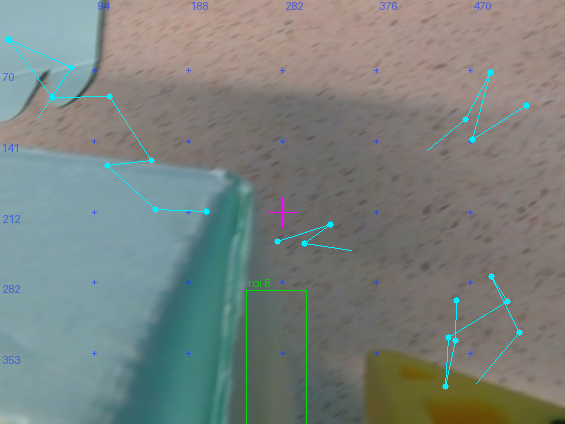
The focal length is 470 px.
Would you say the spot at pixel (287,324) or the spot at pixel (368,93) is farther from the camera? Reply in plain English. Probably the spot at pixel (368,93).
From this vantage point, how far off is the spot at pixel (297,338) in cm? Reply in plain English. I'd say 23.5 centimeters.
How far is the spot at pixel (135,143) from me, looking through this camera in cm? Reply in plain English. About 30.4 centimeters from the camera.
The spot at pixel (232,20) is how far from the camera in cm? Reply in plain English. 33.1 centimeters, roughly.
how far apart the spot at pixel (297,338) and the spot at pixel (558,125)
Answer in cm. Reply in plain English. I get 18.5 centimeters.
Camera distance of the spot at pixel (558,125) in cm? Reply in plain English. 25.2 centimeters, roughly.
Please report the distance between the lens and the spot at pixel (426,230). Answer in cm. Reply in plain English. Depth: 24.4 centimeters.
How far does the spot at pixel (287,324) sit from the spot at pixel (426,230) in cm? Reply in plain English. I'd say 8.8 centimeters.
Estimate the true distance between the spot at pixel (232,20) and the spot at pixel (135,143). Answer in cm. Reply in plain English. It comes to 11.3 centimeters.
